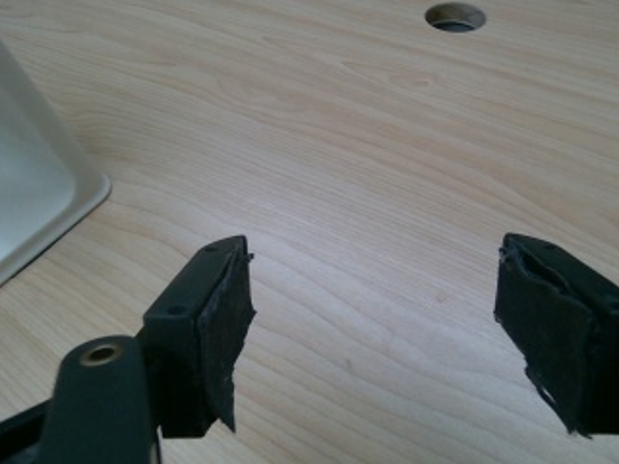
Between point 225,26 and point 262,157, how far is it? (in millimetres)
168mm
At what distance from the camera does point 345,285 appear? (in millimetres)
199mm
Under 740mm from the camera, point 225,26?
Yes
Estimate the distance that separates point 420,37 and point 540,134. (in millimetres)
129mm
